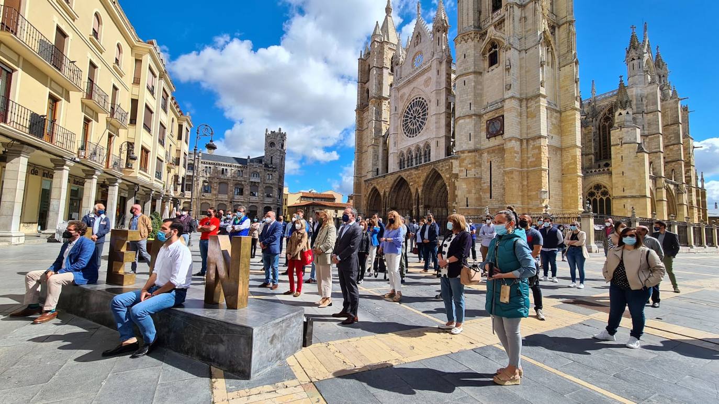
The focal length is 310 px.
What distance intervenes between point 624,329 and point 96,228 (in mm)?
10129

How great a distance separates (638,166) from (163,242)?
33.4m

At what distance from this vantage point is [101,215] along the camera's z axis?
7.29m

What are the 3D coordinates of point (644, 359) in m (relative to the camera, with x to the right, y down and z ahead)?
(3.25, 1.80, 3.56)

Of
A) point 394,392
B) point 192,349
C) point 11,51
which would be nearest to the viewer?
point 394,392

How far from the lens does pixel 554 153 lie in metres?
23.9

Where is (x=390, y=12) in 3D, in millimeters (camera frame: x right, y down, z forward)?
(3999, -24811, 40812)

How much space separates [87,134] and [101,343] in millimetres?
15613

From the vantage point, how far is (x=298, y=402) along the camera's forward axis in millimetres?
2521

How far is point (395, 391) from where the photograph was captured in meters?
2.71

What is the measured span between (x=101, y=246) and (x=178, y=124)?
2766cm

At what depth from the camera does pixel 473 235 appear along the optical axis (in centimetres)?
1260

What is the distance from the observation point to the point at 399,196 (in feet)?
111

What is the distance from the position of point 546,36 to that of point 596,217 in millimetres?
14259

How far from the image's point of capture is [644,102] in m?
30.6

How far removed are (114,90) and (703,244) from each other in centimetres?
4384

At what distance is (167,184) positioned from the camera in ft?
92.3

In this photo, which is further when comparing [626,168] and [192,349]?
[626,168]

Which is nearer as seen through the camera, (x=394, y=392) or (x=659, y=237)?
(x=394, y=392)

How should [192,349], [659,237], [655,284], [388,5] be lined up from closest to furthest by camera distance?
[192,349] < [655,284] < [659,237] < [388,5]

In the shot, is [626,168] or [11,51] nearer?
[11,51]

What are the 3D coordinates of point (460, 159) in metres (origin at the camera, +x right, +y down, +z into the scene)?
(8.36, -3.52, 25.94)

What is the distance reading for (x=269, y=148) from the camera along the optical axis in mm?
65000
